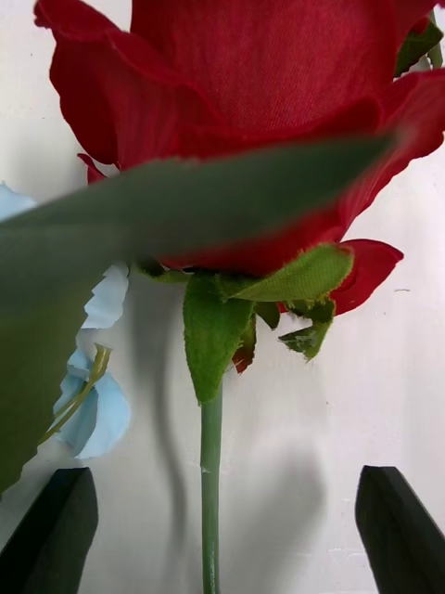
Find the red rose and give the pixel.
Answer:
(249, 121)

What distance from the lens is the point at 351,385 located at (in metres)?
0.12

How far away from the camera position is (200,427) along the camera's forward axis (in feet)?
0.37

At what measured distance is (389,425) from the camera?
0.409ft

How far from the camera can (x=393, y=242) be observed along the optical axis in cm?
13.4

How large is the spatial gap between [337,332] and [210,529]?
0.241ft

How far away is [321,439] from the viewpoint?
0.392ft

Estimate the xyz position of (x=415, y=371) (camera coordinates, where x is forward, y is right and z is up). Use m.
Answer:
(0.129, 0.071, -0.026)

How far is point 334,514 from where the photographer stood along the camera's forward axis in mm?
117

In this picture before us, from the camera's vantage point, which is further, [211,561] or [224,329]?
[211,561]

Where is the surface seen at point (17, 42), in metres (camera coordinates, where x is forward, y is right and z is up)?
(0.116, -0.065, 0.083)

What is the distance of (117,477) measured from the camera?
0.11 meters

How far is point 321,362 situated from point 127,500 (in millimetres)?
74

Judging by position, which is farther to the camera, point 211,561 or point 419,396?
point 419,396

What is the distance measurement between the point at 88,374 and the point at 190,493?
4.7 centimetres

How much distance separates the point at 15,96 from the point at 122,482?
0.12 meters

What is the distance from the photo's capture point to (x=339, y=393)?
0.402 ft

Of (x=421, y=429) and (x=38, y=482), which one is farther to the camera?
(x=421, y=429)
